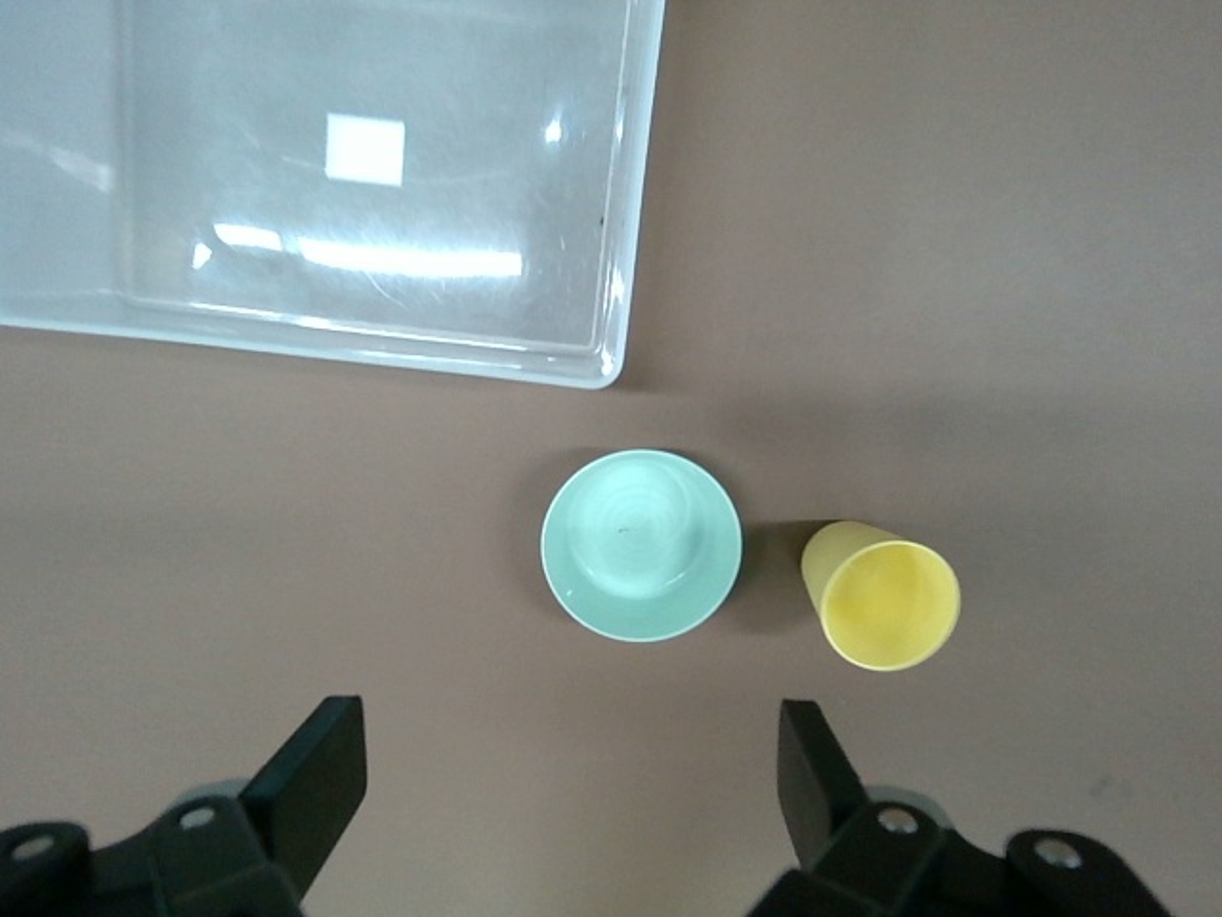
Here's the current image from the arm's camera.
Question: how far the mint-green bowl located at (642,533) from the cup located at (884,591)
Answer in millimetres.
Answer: 155 millimetres

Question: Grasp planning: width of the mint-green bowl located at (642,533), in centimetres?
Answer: 12.4 centimetres

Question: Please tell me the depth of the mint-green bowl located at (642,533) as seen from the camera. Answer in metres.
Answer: 0.485 metres

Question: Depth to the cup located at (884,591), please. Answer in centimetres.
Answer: 45.6 centimetres

